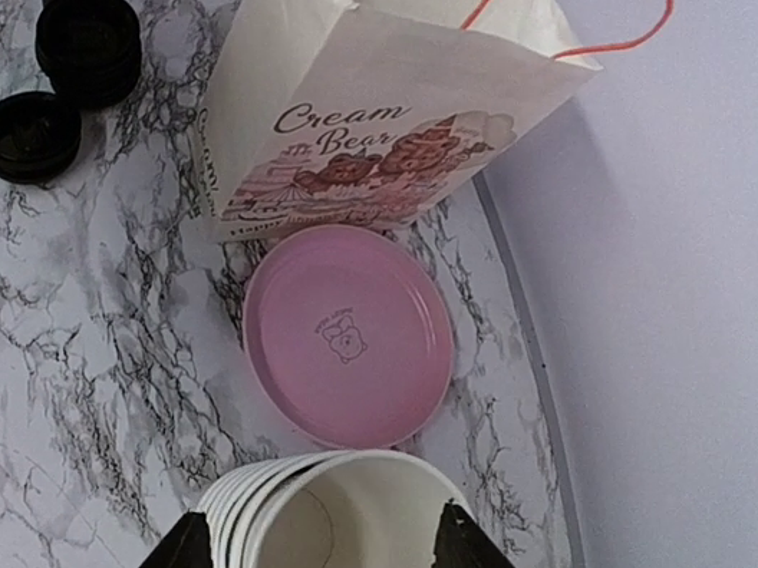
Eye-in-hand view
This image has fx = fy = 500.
To put the pink plate at (348, 329) at the paper bag at (369, 82), which way in the frame must it move? Answer with up or down.
up

If the robot picked up the pink plate at (348, 329), which way would it have to carry it in the image to reach the black plastic lid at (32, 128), down or up?
up

To get the black plastic lid over to the pink plate at (348, 329), would it have to go right or left in the image?
right

Moving the paper bag at (369, 82) toward the black plastic lid: is that a move to the left or to the right in this view?
left

When the pink plate at (348, 329) is moved over to the paper bag at (369, 82), does it end up farther from the camera or closer to it?
closer

